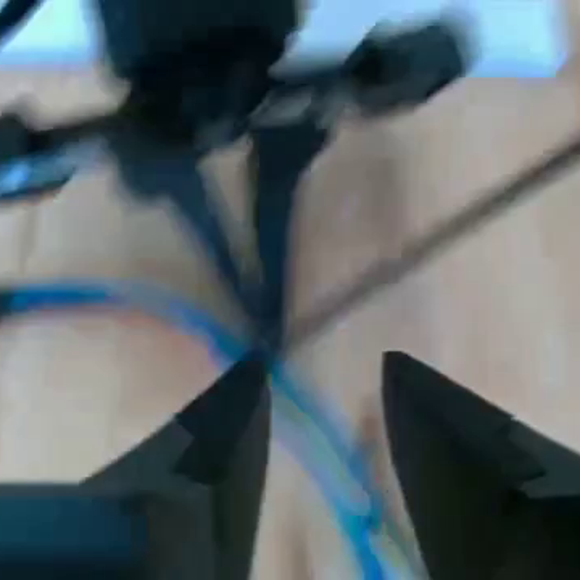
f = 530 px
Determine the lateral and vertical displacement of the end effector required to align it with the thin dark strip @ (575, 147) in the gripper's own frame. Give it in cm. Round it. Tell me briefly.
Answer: Shift 13 centimetres to the right and 3 centimetres up.
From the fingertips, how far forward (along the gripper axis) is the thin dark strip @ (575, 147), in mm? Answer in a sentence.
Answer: The axial distance from the jaws to the thin dark strip @ (575, 147) is 153 millimetres.
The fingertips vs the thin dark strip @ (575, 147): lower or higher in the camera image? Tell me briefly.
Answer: The fingertips are lower in the camera image.
